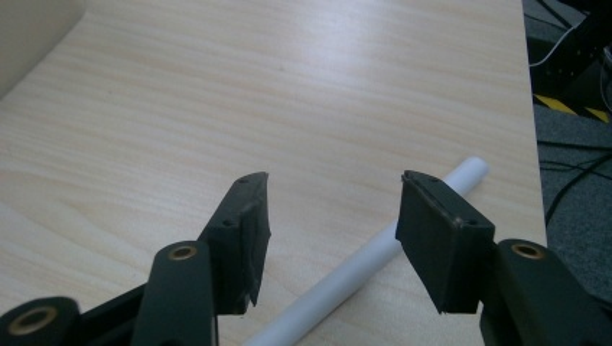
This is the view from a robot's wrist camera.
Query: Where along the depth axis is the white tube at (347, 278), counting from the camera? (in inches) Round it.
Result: Approx. 5 inches
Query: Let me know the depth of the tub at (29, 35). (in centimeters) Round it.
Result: Approx. 18 centimeters
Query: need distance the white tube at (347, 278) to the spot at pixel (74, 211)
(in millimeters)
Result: Approx. 130 millimeters
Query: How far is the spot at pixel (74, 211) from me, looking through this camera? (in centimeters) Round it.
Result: Approx. 15 centimeters
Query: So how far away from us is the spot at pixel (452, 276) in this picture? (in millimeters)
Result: Approx. 72 millimeters
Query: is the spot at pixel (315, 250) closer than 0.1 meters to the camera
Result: Nope
